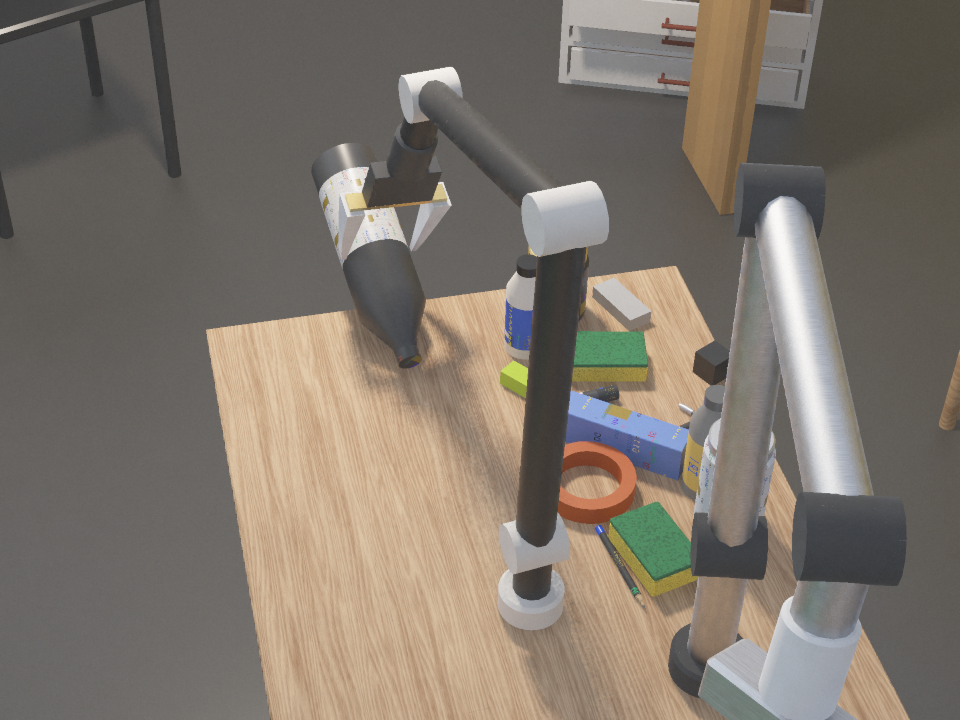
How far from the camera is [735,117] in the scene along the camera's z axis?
10.634 feet

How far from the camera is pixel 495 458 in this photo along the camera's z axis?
1916 millimetres

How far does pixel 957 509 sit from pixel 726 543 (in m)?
1.39

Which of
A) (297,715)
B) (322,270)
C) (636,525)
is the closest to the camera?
(297,715)

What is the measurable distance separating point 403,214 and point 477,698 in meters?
1.85

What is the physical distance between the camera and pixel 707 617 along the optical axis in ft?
5.26

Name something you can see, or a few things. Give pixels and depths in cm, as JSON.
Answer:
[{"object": "sponge", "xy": [653, 548], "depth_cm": 177.1}]

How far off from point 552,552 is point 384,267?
0.52 meters

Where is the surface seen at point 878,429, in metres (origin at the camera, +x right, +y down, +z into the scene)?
(0.718, 0.125, 2.935)

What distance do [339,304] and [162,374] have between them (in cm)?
37.6

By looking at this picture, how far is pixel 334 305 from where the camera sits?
10.392 feet

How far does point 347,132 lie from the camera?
361.1 cm

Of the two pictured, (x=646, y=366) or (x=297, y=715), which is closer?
(x=297, y=715)

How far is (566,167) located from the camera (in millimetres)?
3526

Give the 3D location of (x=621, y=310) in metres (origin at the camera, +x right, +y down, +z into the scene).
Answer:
(0.182, -0.064, 2.092)

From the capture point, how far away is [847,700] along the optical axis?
1.67 metres

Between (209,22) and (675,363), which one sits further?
(209,22)

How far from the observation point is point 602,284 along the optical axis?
6.990 ft
